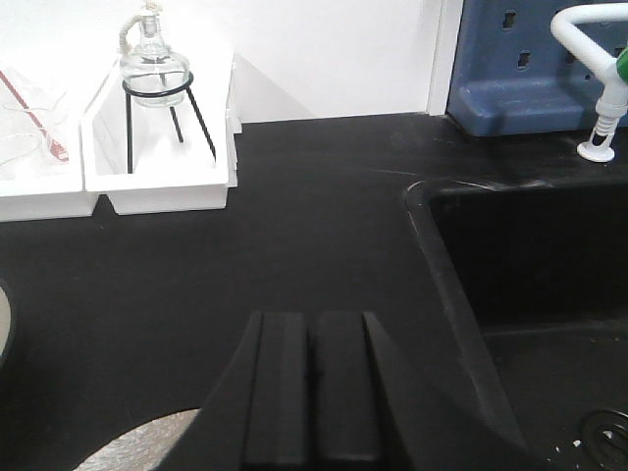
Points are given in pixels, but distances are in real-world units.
* **dist the spot at pixel (578, 93) to the spot at pixel (571, 329):** 350 millimetres
* **the spot at pixel (17, 151) depth:** 621 millimetres
* **further back: the spot at pixel (571, 329) or the spot at pixel (131, 155):** The spot at pixel (571, 329)
